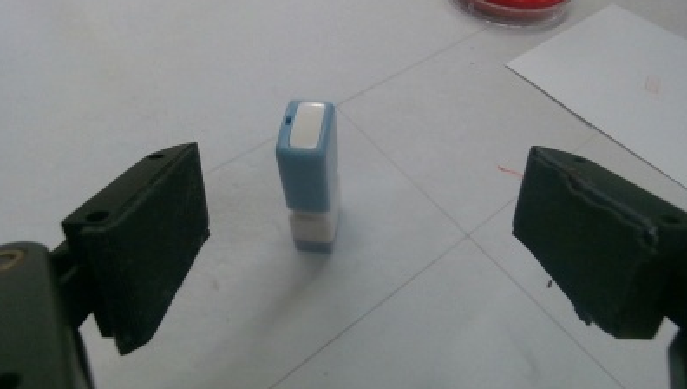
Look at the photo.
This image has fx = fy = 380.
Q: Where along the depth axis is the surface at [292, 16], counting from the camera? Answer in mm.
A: 235
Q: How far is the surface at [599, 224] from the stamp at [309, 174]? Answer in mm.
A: 69
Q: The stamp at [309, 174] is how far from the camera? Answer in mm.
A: 107
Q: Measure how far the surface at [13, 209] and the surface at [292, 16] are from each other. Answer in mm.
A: 178
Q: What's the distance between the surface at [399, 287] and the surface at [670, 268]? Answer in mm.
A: 89
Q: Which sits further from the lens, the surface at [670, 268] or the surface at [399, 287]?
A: surface at [399, 287]
